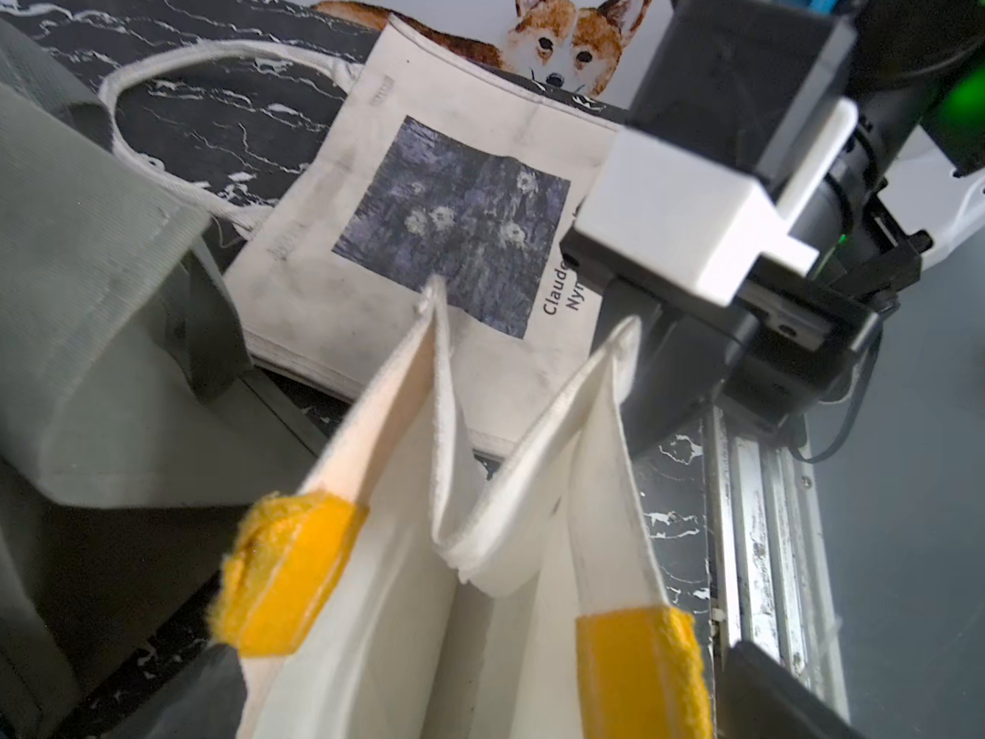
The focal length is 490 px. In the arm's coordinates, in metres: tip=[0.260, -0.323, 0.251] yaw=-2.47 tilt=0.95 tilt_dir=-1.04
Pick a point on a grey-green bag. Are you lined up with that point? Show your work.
Grey-green bag: at (27, 408)
Going straight down, the gripper lands at: (412, 662)
Gap right in the image ≈ -0.120 m
Gap up in the image ≈ 0.060 m
Image right, in the arm's axes = (cos(yaw), sin(yaw)) = (cos(-2.47), sin(-2.47)) = (-0.783, -0.622)
Image up, in the arm's axes = (-sin(yaw), cos(yaw)) = (0.622, -0.783)
Move = gap right × image right + gap up × image up = -0.120 × (-0.783, -0.622) + 0.060 × (0.622, -0.783) = (0.131, 0.028) m
Goal = tip + move = (0.260, -0.323) + (0.131, 0.028) = (0.391, -0.295) m
Length of the move = √(0.131² + 0.028²) = 0.134 m
Lined up (within 0.02 m)? 0.134 ≥ 0.02, so no
